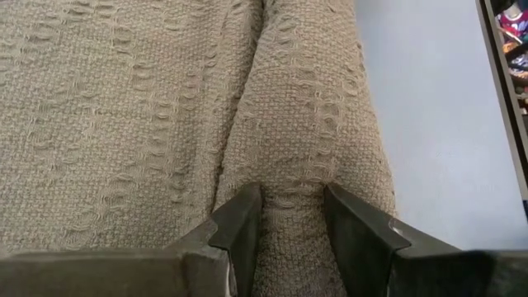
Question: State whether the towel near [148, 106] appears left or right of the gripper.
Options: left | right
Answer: left

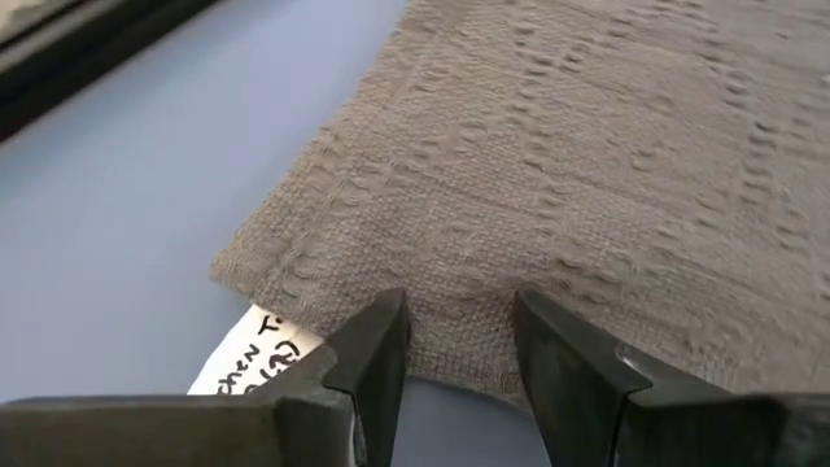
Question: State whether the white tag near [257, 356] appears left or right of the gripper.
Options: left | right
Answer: left

